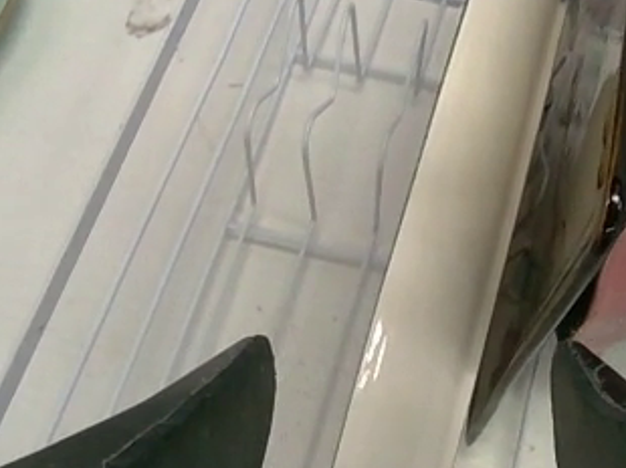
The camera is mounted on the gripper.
Check: the dish rack at (293, 160) nearer than 200 mm to camera? Write 1 for yes and 0 for no.
0
How far is the white plate at (435, 241) from where the picture was taken?
Approx. 222 mm.
which of the point at (267, 370) and the point at (437, 25) does the camera see from farther away
The point at (437, 25).
For this image, determine the depth of the point at (213, 170).
Approx. 424 mm.
Q: distance between the white plate at (435, 241) and the dish rack at (293, 160)?
Approx. 209 mm.
Work out how far the point at (45, 356) is from the camera's viewpoint.
Approx. 398 mm.
I'm checking: the point at (515, 428) further than 260 mm from the camera? Write 1 for yes and 0 for no.
1
distance camera the point at (471, 212)
Approx. 229 mm.
